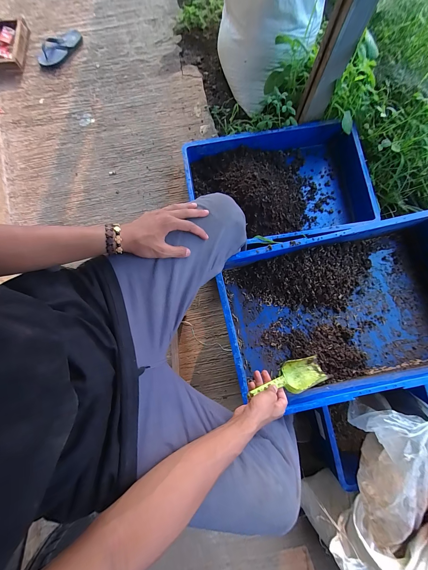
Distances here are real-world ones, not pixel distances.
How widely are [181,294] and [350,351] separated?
58.8 cm

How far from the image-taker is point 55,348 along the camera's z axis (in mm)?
256

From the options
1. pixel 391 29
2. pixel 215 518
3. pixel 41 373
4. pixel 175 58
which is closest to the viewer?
pixel 41 373

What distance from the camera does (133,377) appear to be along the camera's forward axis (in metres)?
0.37

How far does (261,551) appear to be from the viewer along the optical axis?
2.677 ft

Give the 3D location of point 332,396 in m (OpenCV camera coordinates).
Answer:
(0.313, 0.297, 0.630)

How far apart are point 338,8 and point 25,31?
1.45 meters

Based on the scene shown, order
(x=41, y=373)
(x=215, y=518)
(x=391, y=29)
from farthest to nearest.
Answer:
1. (x=391, y=29)
2. (x=215, y=518)
3. (x=41, y=373)

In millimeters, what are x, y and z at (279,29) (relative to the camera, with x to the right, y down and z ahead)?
(247, -966, 899)

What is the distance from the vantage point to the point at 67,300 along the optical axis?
0.35 m

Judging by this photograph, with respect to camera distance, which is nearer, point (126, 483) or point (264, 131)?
point (126, 483)

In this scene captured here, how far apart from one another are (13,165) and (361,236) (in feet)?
4.86

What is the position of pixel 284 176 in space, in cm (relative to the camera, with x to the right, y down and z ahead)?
(30.1, -46.0, 101.2)

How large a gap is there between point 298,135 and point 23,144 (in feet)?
4.16

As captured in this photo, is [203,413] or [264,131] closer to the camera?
[203,413]

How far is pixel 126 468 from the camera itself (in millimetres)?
343

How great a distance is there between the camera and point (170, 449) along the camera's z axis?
38.1 cm

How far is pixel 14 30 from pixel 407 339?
7.145 ft

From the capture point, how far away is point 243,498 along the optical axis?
384 millimetres

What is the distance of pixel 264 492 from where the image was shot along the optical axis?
1.298 feet

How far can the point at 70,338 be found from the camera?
0.33 meters

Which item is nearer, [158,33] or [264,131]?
[264,131]

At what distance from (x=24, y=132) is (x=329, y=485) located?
193.0 centimetres
